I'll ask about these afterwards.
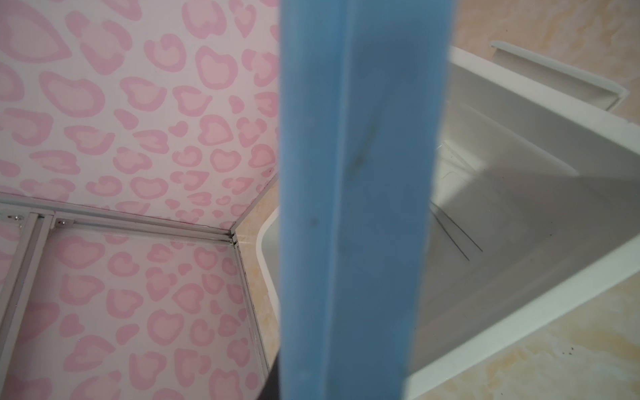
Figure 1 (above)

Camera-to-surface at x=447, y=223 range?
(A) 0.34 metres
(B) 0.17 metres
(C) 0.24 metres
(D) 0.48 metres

(A) 0.34 metres

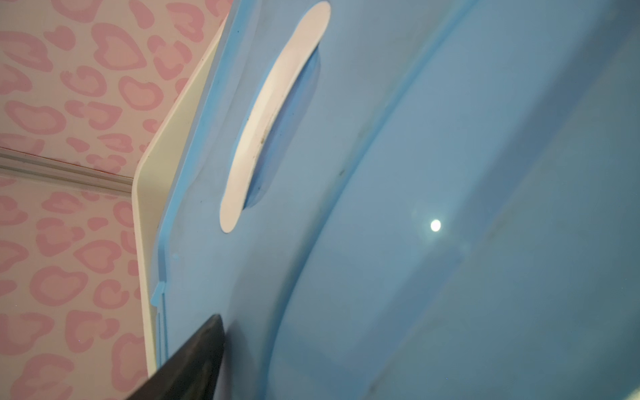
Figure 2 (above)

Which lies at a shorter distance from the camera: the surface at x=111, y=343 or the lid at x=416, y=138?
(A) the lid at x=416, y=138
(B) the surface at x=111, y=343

(A) the lid at x=416, y=138

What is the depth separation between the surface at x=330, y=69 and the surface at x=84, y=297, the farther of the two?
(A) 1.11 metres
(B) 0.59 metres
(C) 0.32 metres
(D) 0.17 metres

(C) 0.32 metres

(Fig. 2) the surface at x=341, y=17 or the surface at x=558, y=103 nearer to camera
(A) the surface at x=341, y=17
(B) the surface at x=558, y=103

(B) the surface at x=558, y=103

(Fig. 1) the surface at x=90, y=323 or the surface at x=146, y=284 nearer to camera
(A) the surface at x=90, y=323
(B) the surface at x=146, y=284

(A) the surface at x=90, y=323

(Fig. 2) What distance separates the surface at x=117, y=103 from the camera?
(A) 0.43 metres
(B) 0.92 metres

(A) 0.43 metres

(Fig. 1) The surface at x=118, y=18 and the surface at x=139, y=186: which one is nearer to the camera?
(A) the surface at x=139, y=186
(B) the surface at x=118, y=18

(B) the surface at x=118, y=18

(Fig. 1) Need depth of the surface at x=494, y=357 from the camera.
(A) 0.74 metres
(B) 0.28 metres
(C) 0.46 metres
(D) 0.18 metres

(B) 0.28 metres

